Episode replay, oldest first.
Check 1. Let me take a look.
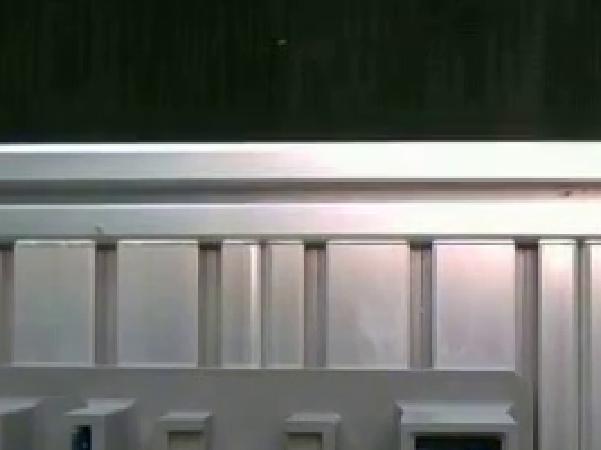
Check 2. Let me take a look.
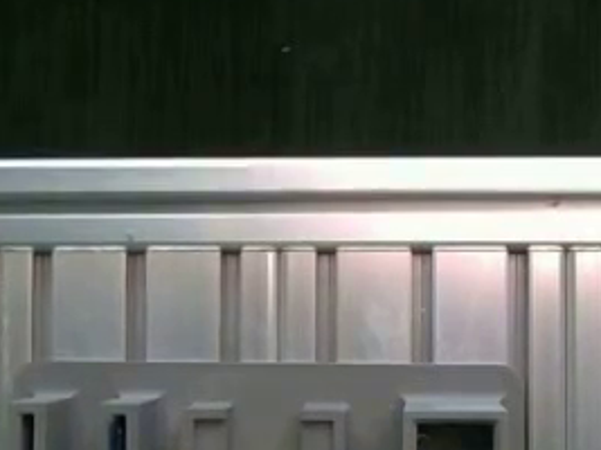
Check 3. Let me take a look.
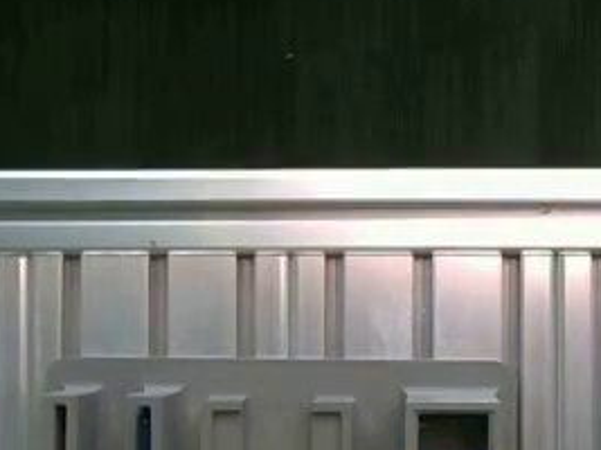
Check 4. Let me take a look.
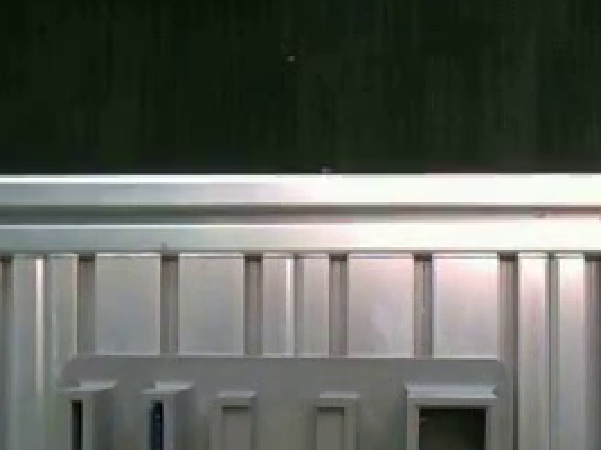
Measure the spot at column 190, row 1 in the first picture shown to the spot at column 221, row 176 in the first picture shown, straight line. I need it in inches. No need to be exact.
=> Approx. 36in.
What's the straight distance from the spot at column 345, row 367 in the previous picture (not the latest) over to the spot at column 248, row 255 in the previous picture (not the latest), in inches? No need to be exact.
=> Approx. 3in.
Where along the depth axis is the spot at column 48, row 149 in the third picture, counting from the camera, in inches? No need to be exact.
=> Approx. 51in.
